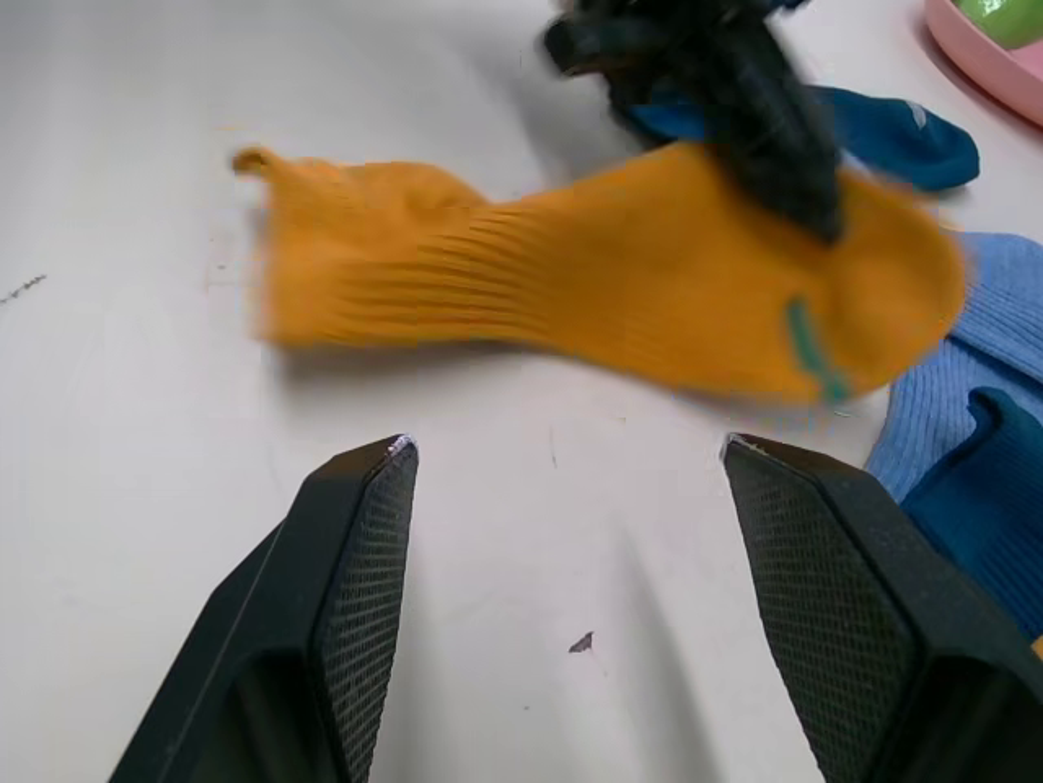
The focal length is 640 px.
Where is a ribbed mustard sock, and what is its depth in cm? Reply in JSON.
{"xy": [646, 269], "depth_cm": 18.1}
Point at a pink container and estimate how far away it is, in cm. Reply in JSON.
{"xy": [1007, 74], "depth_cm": 37.8}
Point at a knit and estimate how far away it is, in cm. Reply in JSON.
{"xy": [975, 504], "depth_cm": 18.4}
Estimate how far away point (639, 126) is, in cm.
25.5
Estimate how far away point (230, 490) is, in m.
0.134
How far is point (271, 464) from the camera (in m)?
0.139
